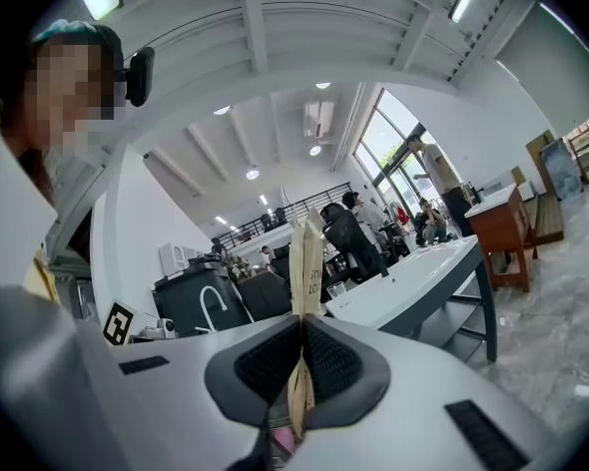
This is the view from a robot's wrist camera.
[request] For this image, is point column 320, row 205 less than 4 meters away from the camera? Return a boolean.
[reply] false
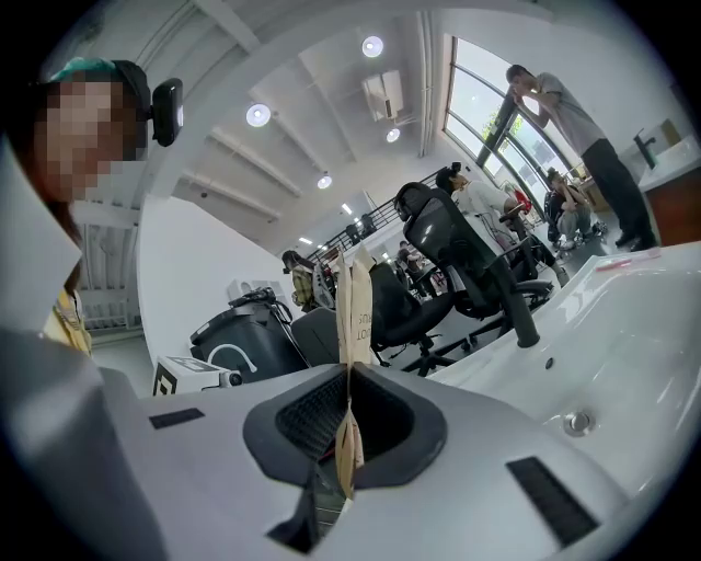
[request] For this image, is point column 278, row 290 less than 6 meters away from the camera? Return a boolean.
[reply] true
